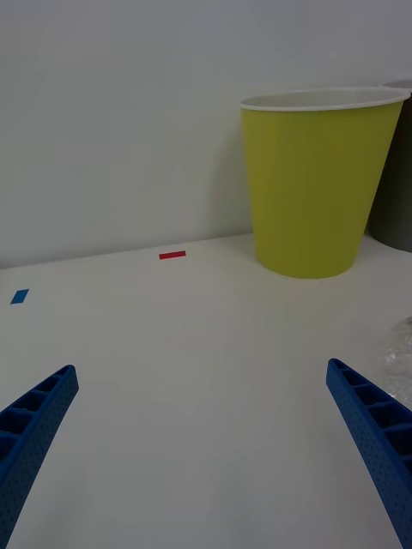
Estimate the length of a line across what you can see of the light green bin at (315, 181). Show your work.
True size ~ 27.8 cm
Edge pixels: (323, 89), (341, 273)
Size in the image = sqrt((341 - 323)**2 + (273 - 89)**2) = 185 px
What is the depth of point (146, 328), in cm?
43.1
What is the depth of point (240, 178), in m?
0.58
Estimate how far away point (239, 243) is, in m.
0.61
